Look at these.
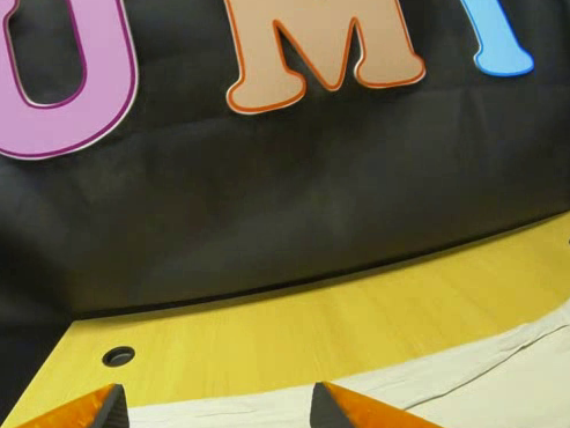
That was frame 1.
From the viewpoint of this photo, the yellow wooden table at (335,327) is 46.8 centimeters away.
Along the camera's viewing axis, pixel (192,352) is 45.8 centimeters out.
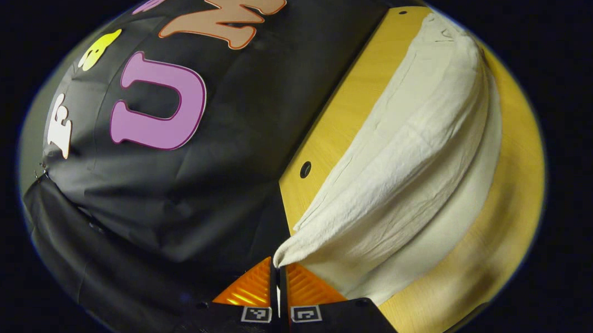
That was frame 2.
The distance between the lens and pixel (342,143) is 40.6 centimeters.
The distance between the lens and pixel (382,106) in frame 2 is 31.9 centimeters.
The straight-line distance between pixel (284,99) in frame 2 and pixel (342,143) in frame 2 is 21.4 centimeters.
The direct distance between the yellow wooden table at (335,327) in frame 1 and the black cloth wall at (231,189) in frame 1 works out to 25.3 centimeters.
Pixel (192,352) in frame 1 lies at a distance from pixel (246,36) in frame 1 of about 47.7 centimeters.
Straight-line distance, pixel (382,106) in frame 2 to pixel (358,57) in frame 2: 31.2 centimeters.
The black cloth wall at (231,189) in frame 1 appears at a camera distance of 49.3 centimeters.
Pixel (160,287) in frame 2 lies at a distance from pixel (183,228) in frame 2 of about 28.4 centimeters.
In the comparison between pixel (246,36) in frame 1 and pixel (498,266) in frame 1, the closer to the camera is pixel (246,36) in frame 1.
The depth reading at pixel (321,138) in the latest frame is 51.1 centimeters.
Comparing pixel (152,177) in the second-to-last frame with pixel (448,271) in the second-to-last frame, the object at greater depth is pixel (448,271) in the second-to-last frame.
